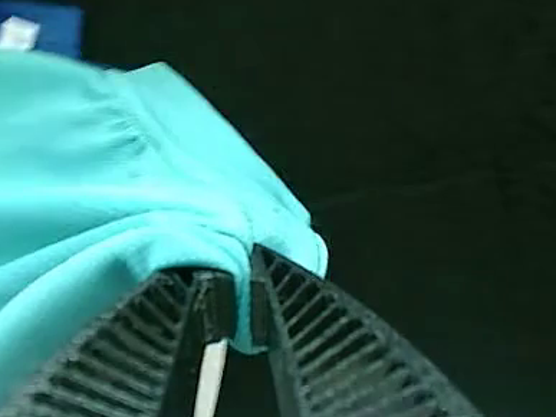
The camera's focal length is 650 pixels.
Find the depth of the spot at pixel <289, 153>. 30.1 centimeters, roughly.
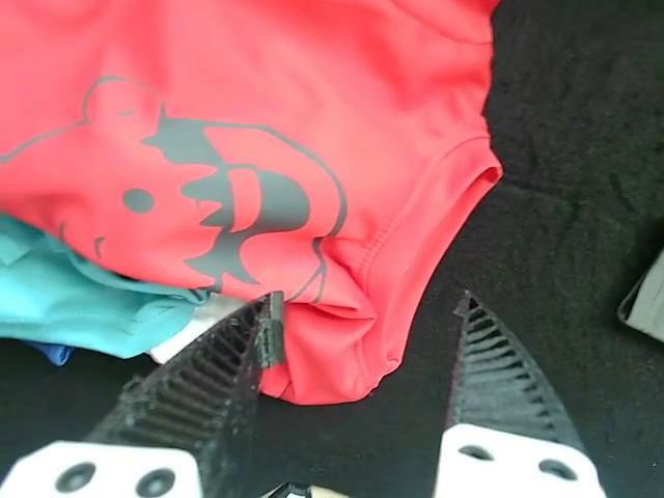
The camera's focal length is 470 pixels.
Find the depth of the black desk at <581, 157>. 28.1 centimeters, roughly.
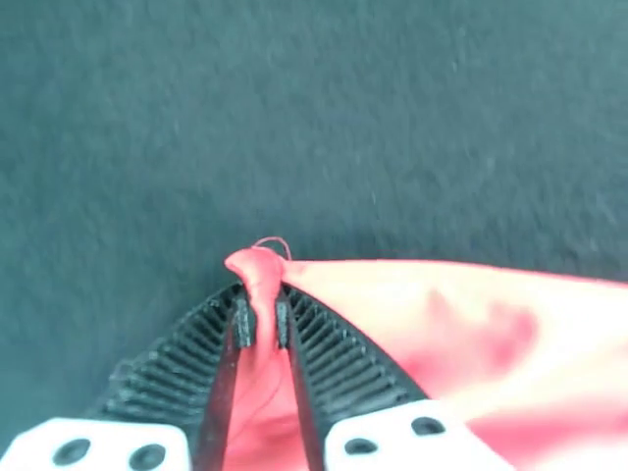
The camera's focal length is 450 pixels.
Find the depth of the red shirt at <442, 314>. 13.6 centimeters, roughly.
